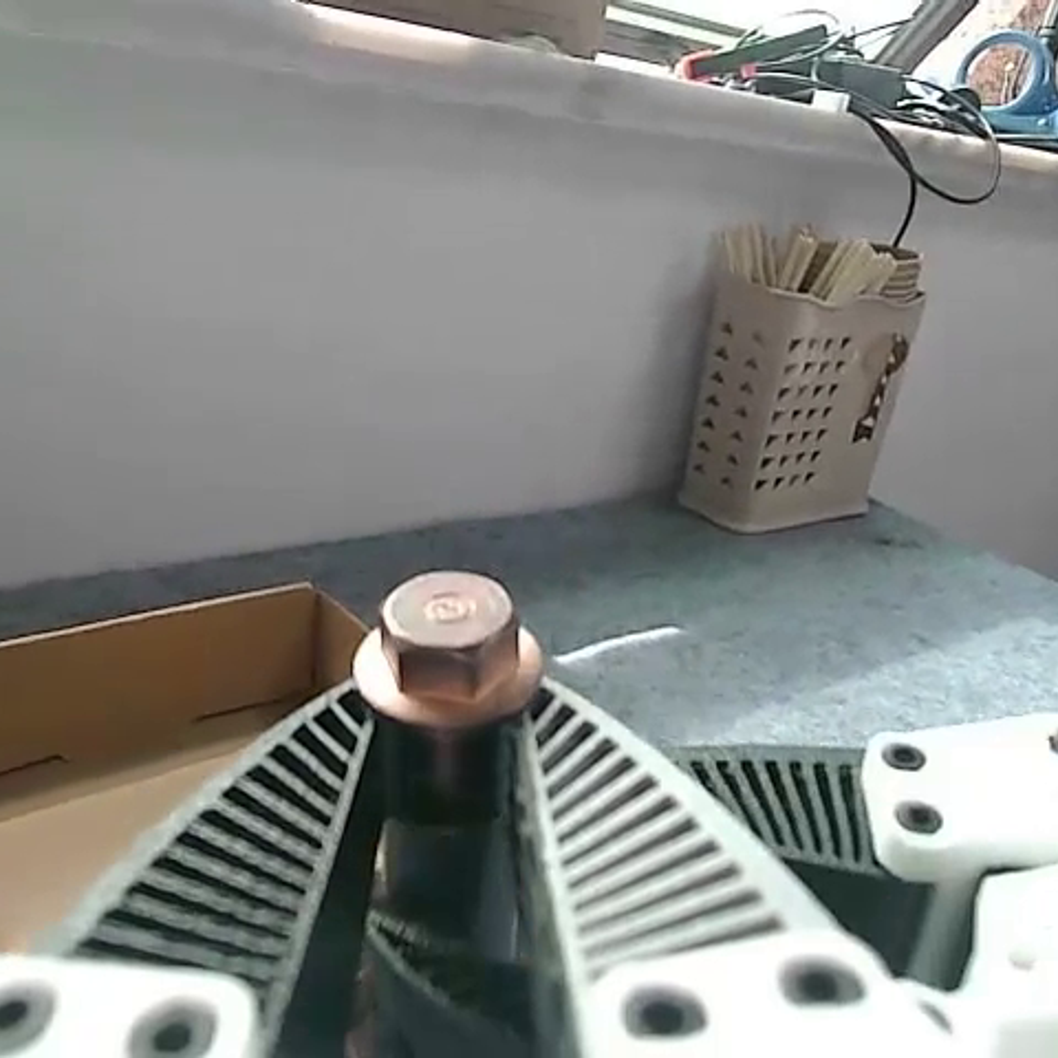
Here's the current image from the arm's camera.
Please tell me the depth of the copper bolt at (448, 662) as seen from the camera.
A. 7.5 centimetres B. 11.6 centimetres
B
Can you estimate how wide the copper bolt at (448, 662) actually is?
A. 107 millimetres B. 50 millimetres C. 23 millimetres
C
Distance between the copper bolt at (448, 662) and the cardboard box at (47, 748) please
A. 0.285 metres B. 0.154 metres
A
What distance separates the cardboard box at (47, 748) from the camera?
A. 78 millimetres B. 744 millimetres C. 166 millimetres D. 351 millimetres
D
